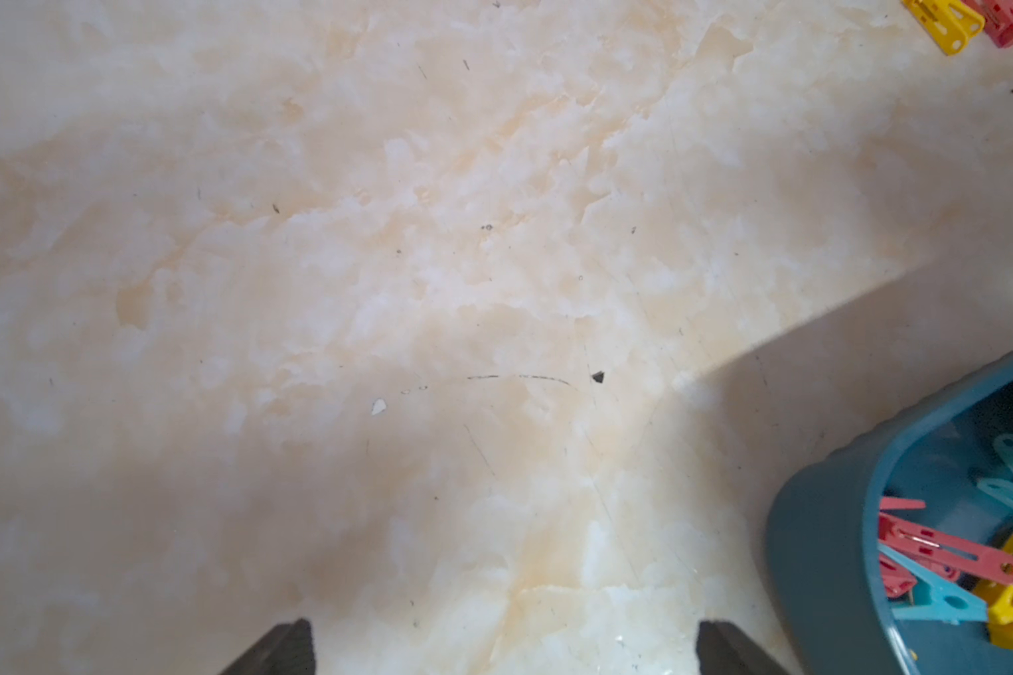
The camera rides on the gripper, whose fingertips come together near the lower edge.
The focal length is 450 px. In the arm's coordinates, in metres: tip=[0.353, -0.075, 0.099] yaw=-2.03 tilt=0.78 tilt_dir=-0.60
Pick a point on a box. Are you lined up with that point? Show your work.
Box: at (824, 552)
Going straight down, the gripper lands at: (466, 597)
Gap right in the image ≈ 0.124 m
Gap up in the image ≈ 0.016 m
Image right, in the arm's axes = (cos(yaw), sin(yaw)) = (cos(-2.03), sin(-2.03)) = (-0.443, -0.896)
Image up, in the arm's axes = (-sin(yaw), cos(yaw)) = (0.896, -0.443)
Move = gap right * image right + gap up * image up = 0.124 * (-0.443, -0.896) + 0.016 * (0.896, -0.443) = (-0.041, -0.118) m
Target = tip + move = (0.353, -0.075) + (-0.041, -0.118) = (0.312, -0.193) m
Distance to move = sqrt((-0.041)^2 + (-0.118)^2) = 0.125 m
Lined up (within 0.02 m)? 0.125 >= 0.02, so no
